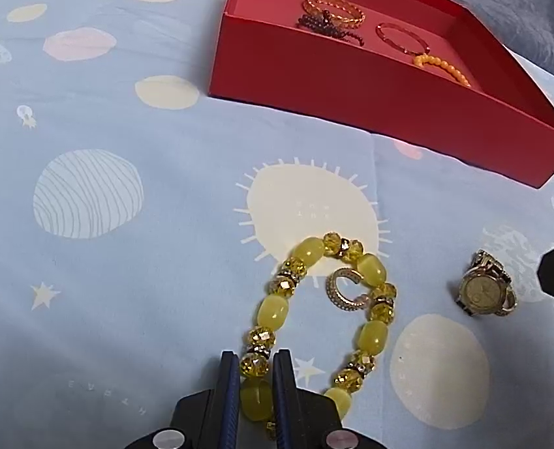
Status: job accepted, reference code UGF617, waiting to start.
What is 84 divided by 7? 12
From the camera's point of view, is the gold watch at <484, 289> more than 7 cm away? yep
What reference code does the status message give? UGF617
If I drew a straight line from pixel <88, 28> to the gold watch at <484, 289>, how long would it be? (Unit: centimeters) approx. 27.8 cm
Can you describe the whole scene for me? A light blue cloth printed with pale shapes and stars covers the surface. A yellow beaded bracelet lies between the dark jaws of a gripper, with a sparkly ring-like piece inside its loop and a small gold watch off to the right. Behind them is an open red box holding several more bracelets.
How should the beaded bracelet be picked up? Grip it gently by one of its beads and lift slowly so the string isn't strained.
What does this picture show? A gripper is at a yellow beaded bracelet on a light blue patterned cloth, with other jewelry and a red box nearby.
